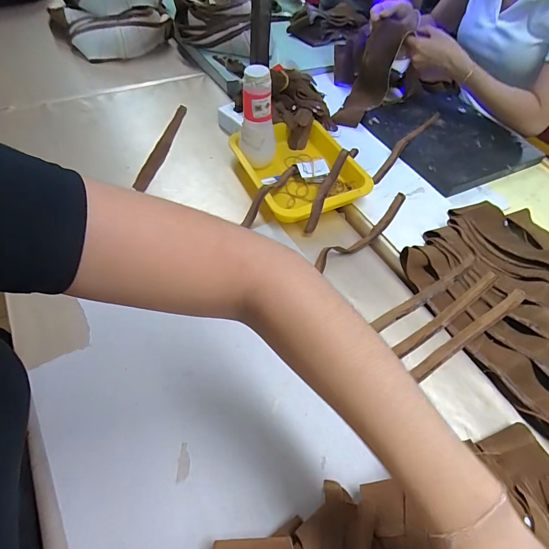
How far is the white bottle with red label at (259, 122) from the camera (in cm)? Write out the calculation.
Edges: (257, 64), (256, 168)
True span ≈ 18.6 cm
Span in pixels = √((257 − 256)² + (168 − 64)²) = 104 px
Focal length ≈ 340 px
Distance = focal length × true span ÷ span in pixels = 340 × 18.6 ÷ 104 = 60.8 cm
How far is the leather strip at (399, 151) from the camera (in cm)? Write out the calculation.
Edges: (436, 112), (372, 180)
True span ≈ 20.0 cm
Span in pixels = √((436 − 372)² + (180 − 112)²) = 93 px
Distance = focal length × true span ÷ span in pixels = 340 × 20.0 ÷ 93 = 73.1 cm
